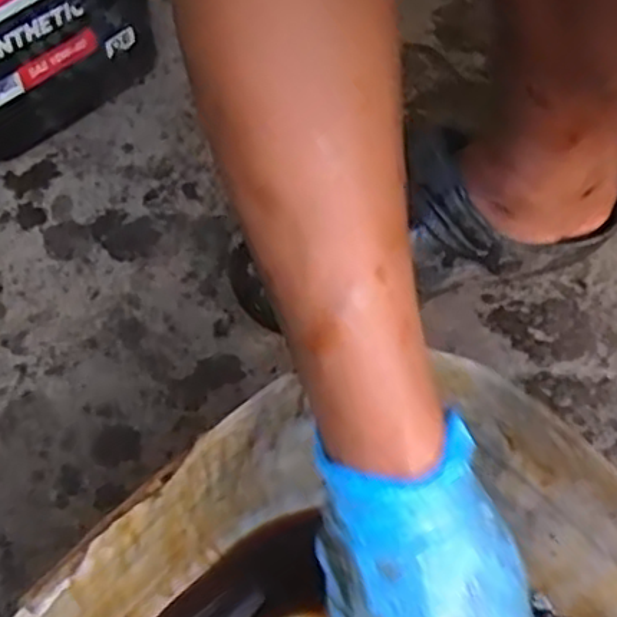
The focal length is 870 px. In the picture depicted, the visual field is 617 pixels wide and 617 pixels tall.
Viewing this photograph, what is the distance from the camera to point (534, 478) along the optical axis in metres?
0.408

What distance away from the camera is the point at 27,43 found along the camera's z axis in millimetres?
570

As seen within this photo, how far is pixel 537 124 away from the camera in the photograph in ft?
1.574

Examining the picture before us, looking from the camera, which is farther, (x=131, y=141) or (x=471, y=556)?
(x=131, y=141)

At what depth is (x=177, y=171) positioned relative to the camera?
637 millimetres

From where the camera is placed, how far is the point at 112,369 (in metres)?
0.549

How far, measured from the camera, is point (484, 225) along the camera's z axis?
20.91 inches

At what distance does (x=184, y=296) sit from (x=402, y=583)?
12.17 inches

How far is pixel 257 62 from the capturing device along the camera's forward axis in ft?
0.927

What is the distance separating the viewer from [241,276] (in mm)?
530

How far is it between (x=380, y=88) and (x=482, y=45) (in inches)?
17.98

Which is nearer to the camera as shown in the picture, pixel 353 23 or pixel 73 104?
pixel 353 23

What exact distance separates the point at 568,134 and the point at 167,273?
0.268 metres

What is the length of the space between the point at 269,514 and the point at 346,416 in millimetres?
199

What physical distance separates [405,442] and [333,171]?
9.6 cm

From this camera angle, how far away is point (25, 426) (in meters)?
0.521

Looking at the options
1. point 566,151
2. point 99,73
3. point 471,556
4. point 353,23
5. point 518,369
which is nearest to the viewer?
point 353,23

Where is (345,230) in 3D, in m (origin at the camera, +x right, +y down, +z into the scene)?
(0.012, -0.027, 0.294)

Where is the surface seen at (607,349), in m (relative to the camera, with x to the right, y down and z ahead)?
(0.191, 0.026, 0.576)

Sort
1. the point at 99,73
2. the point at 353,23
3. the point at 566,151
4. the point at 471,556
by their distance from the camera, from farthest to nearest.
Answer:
the point at 99,73, the point at 566,151, the point at 471,556, the point at 353,23

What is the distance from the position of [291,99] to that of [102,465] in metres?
0.296

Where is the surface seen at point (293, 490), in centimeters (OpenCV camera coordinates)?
(-0.9, 10.1, 48.6)
